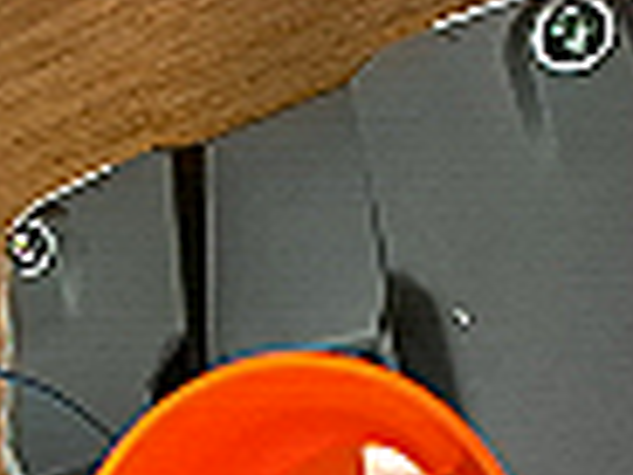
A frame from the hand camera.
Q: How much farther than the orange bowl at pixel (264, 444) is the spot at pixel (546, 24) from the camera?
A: 26.8 centimeters
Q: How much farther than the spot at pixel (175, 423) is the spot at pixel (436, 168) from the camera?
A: 31.8 centimeters
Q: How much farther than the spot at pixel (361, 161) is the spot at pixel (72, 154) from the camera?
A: 40.1 centimeters
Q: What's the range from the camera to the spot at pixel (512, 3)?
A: 45.0 centimeters
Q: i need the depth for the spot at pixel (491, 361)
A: 40.9 centimeters
